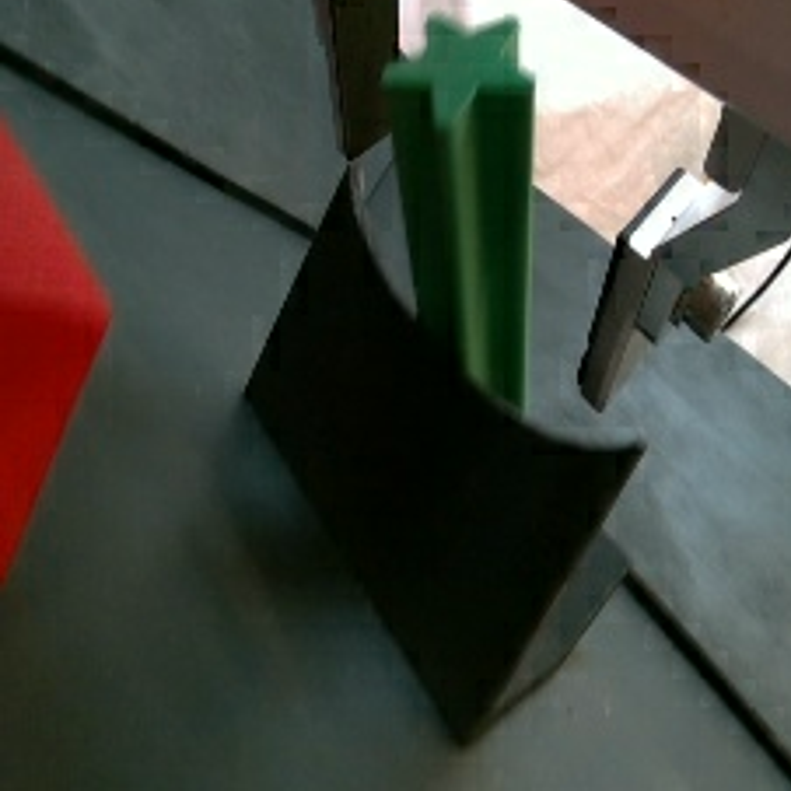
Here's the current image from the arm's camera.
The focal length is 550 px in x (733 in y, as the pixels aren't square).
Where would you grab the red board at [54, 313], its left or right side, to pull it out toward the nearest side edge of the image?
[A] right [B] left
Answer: B
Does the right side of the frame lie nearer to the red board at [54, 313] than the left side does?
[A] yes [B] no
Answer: B
